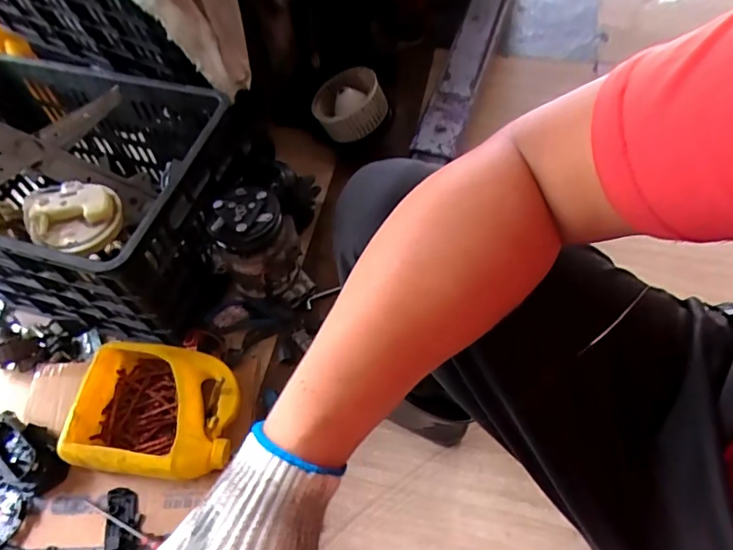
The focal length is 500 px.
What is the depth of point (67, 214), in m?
0.644
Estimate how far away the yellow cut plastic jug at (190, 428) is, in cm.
71.8
